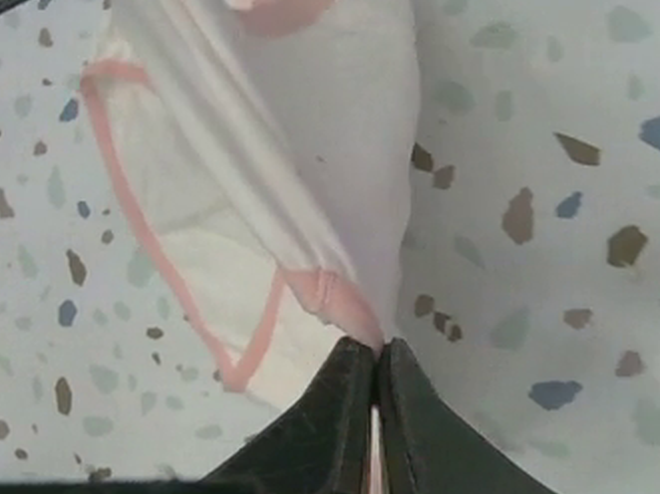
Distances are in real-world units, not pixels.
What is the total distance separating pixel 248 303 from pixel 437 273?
0.09m

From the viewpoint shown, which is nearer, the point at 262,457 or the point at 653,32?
the point at 262,457

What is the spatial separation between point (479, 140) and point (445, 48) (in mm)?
37

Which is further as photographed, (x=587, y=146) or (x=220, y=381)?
(x=220, y=381)

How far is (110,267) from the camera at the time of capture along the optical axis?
0.40 m

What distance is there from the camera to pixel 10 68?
1.378 ft

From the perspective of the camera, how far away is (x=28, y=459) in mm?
444

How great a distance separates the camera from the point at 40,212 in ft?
1.38

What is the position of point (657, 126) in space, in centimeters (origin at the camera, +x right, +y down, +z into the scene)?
(11.1, -4.1, 25.9)

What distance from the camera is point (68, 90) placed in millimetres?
400

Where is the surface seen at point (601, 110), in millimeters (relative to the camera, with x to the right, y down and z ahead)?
(94, -48, 268)

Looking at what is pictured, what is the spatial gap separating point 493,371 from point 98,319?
0.687 ft

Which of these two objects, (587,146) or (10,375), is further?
(10,375)

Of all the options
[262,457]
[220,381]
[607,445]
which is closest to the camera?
[262,457]

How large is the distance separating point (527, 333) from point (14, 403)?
299mm

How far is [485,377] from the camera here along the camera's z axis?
0.30m

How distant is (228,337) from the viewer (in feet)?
1.16

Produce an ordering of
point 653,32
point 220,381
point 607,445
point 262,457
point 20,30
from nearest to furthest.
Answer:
point 262,457, point 653,32, point 607,445, point 220,381, point 20,30

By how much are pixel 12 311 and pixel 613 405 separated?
1.050 ft

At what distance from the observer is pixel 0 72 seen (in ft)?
1.39

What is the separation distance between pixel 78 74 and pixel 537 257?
0.24 m

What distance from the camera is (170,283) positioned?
1.214ft

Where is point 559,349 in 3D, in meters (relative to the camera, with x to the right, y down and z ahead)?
(0.085, 0.038, 0.283)
